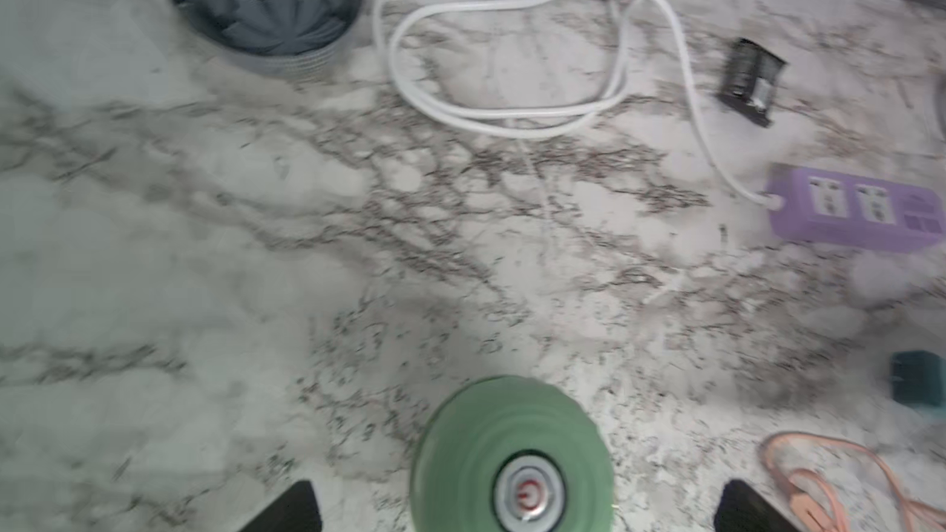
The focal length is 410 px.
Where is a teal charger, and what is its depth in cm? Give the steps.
Position in the image: (929, 389)
Edges: (921, 408), (942, 358)
Size in pixels = sqrt((942 - 921)^2 + (408 - 358)^2) = 54 px
Actual size ≈ 4.1 cm
Distance from the camera = focal length * actual size / size in pixels = 410 * 4.1 / 54 = 31.1 cm
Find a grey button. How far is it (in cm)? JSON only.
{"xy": [527, 499], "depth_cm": 14.2}
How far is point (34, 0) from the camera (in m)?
0.272
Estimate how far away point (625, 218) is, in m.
0.323
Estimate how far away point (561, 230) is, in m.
0.308
